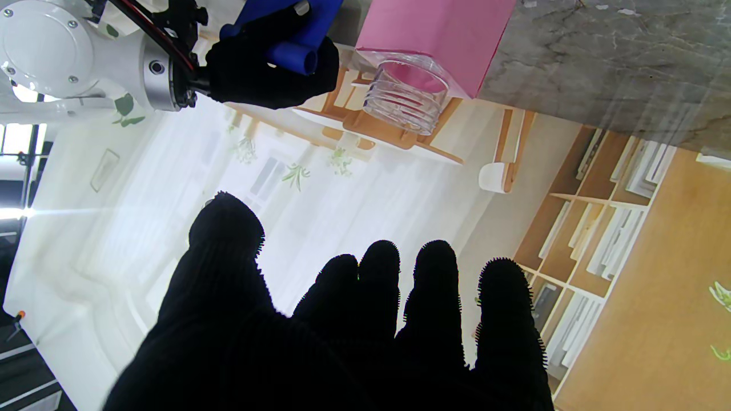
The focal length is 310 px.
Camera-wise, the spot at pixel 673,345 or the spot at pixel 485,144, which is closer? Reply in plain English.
Between the spot at pixel 673,345 and the spot at pixel 485,144, the one that comes first in depth is the spot at pixel 673,345.

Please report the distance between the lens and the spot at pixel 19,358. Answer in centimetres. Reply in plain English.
Judging by eye, the spot at pixel 19,358 is 119 cm from the camera.

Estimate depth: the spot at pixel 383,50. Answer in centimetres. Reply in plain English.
The camera depth at the spot at pixel 383,50 is 17 cm.

